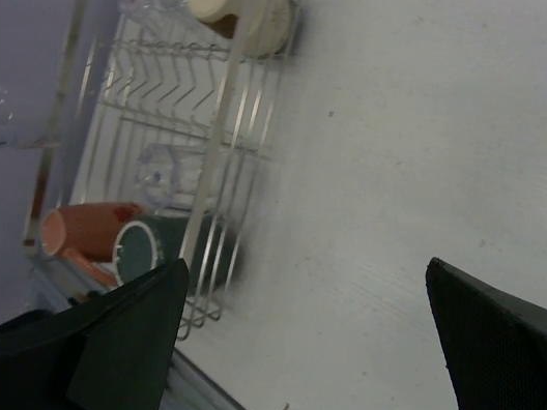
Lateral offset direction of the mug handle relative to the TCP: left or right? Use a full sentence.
To bring the tool in line with the mug handle, nudge it left.
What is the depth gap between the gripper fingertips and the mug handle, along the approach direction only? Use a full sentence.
Ignoring sideways offset, the mug handle is ahead of the fingertips along the tool axis by 0.150 m.
